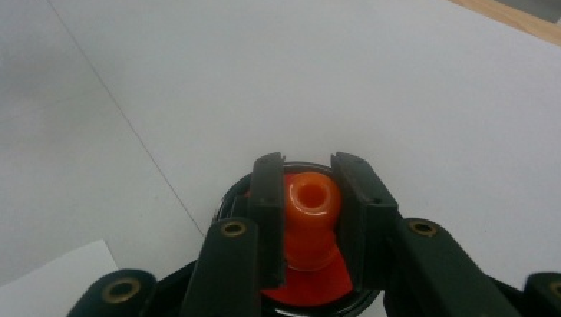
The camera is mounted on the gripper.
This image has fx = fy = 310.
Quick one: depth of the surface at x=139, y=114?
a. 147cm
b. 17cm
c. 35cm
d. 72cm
b
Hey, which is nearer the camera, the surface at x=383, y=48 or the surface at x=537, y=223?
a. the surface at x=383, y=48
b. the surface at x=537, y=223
b
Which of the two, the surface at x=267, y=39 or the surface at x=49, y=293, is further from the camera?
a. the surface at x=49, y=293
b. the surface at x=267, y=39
b
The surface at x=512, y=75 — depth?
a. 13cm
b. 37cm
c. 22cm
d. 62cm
c
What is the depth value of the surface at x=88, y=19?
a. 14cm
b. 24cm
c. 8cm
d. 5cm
b
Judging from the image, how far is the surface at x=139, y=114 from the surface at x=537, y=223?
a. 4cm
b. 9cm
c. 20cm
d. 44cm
c
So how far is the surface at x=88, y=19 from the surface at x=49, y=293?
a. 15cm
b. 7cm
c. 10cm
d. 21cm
d
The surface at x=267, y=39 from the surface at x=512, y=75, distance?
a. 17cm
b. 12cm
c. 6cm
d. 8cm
a
